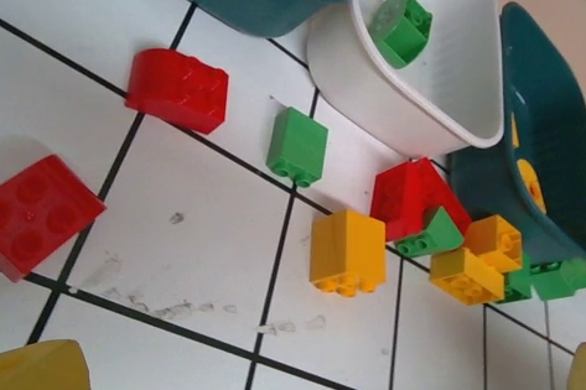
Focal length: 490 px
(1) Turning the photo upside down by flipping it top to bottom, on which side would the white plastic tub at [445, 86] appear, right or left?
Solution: right
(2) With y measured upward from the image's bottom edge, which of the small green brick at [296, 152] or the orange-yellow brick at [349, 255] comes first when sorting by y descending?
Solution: the small green brick
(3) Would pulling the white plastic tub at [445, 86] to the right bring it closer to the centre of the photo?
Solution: no
